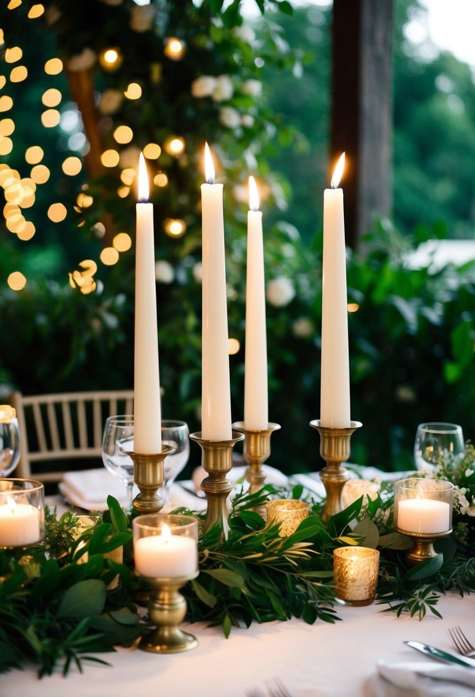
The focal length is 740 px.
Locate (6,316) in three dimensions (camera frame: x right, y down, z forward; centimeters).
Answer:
(-89, -12, 286)

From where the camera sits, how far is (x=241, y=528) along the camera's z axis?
3.36 feet

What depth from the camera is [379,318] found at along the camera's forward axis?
107 inches

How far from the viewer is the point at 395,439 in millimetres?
2699

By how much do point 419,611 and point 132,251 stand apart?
207cm

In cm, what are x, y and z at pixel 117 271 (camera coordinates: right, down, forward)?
(-44, -28, 272)

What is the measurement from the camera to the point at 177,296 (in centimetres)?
279

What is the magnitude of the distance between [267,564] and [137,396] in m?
0.27

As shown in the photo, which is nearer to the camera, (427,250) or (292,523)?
(292,523)

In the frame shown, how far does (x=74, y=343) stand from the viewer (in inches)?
106

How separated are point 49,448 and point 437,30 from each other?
196 inches

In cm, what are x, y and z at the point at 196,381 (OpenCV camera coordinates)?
(-16, 13, 290)

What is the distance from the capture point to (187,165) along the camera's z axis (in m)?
2.78

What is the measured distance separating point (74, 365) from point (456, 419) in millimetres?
1401

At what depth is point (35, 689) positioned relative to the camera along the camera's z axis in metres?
0.74

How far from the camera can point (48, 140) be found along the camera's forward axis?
6289 millimetres

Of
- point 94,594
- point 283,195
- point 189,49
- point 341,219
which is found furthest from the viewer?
point 283,195

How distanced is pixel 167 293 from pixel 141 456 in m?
2.00

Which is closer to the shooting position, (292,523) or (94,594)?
(94,594)

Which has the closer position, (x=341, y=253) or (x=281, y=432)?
(x=341, y=253)

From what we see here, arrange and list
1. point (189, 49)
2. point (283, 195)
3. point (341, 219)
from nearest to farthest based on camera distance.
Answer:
point (341, 219)
point (189, 49)
point (283, 195)

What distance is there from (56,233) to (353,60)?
14.2 ft

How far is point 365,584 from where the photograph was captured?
944 millimetres
